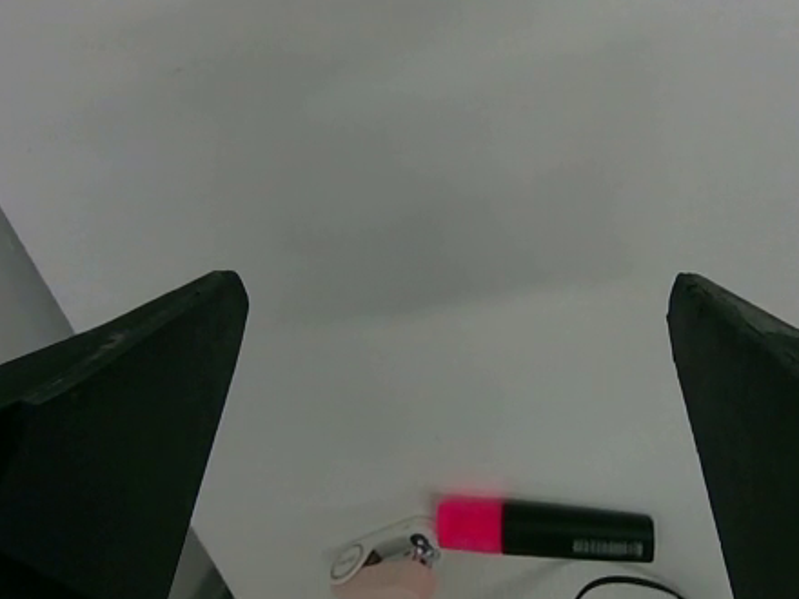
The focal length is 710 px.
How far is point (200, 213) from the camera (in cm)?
32.2
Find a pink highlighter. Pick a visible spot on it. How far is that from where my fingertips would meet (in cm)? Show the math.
Where the fingertips would meet: at (452, 285), depth ≈ 14.9 cm
Pink highlighter: at (489, 525), depth ≈ 34.1 cm
Ahead = object depth - fingertip depth = 34.1 - 14.9 = 19.2 cm
Right of the fingertips ≈ 1.0 cm
Down from the fingertips ≈ 13.7 cm
Distance = √(ahead² + right² + down²) = √(19.2² + 1.0² + 13.7²) = 23.6 cm
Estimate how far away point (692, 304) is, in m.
0.132
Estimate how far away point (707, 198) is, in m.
0.272
